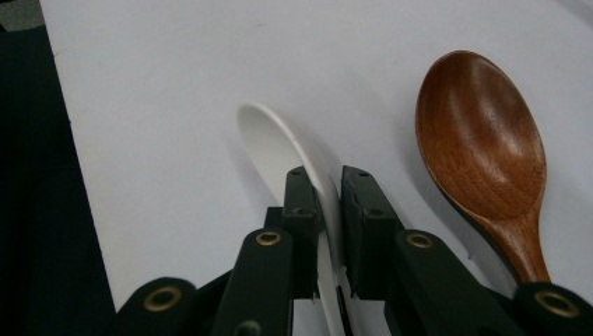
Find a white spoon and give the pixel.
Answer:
(280,143)

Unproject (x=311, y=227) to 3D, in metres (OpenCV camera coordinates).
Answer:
(0.004, 0.014, 0.073)

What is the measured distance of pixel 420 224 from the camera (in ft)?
0.364

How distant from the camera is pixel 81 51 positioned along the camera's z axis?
169 mm

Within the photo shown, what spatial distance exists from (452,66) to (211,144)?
103 millimetres

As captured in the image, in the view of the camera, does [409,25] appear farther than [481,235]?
Yes

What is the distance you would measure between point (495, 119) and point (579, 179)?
3.7 centimetres

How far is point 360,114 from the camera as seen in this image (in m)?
0.132

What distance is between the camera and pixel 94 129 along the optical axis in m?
0.146

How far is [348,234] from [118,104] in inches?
5.24

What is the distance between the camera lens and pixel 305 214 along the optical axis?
7.3 centimetres

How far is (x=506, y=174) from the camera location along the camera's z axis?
10.6cm

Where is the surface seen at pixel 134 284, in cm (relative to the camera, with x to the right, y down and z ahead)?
(-6.1, 4.4, 11.5)

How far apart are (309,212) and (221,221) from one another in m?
0.057

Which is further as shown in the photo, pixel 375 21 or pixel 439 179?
pixel 375 21

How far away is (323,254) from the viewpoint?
8.8 centimetres

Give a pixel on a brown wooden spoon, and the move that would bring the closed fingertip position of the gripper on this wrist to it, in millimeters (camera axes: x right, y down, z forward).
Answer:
(483, 147), offset (59, -14, -2)

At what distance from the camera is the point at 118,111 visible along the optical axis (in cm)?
14.9

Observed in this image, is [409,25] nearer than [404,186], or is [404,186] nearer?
[404,186]
